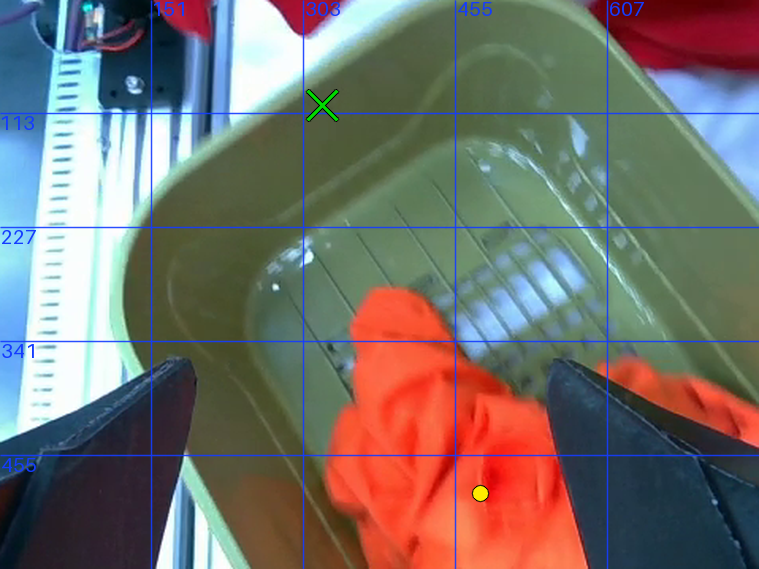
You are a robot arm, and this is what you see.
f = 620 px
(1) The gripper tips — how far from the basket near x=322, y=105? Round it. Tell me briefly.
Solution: Distance from the fingertips to the basket near x=322, y=105: 21 centimetres.
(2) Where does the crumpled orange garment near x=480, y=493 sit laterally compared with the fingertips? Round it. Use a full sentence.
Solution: The lateral offset of the crumpled orange garment near x=480, y=493 from the gripper fingertips is 5 centimetres right.
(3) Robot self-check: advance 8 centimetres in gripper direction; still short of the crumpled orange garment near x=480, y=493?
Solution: No
